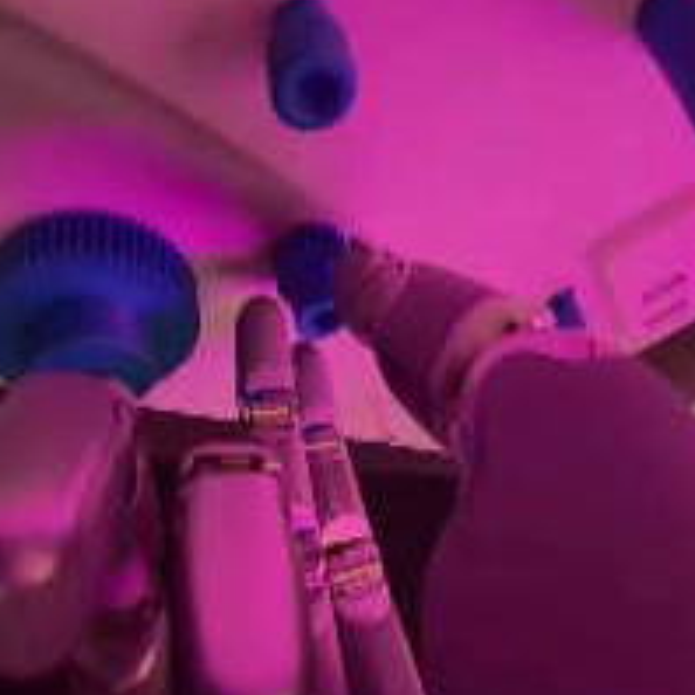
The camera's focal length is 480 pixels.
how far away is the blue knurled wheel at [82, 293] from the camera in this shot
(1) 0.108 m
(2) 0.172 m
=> (1) 0.108 m
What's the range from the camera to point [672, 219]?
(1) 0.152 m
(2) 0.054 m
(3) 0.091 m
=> (1) 0.152 m
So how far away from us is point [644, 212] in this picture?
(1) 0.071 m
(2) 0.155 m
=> (2) 0.155 m
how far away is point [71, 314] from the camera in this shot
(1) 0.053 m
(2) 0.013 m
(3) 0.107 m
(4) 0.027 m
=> (3) 0.107 m
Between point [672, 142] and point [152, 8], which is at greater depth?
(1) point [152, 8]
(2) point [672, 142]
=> (2) point [672, 142]
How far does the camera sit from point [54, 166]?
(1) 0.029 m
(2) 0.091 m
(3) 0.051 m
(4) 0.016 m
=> (2) 0.091 m
